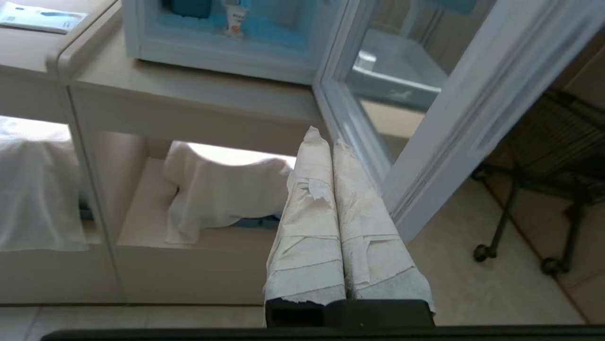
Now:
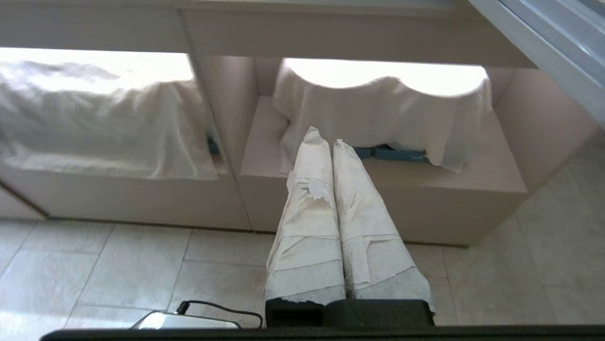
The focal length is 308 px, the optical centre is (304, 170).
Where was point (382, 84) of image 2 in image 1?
[270, 164]
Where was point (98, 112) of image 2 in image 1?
out of view
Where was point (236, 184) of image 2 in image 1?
[111, 254]
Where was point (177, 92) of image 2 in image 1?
[47, 152]
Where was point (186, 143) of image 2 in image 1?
[51, 209]
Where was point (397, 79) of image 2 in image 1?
[283, 161]
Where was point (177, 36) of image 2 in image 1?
[60, 108]
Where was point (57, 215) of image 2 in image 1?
out of view
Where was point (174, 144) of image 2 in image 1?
[34, 210]
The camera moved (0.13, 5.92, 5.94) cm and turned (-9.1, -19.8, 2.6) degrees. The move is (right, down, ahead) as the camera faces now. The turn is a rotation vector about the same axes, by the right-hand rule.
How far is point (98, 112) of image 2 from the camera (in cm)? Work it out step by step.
Same point in image 1: out of view, so can't triangulate
Depth ≈ 85.1 cm
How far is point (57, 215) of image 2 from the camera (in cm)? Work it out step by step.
Same point in image 1: out of view, so can't triangulate
Depth ≈ 120.2 cm
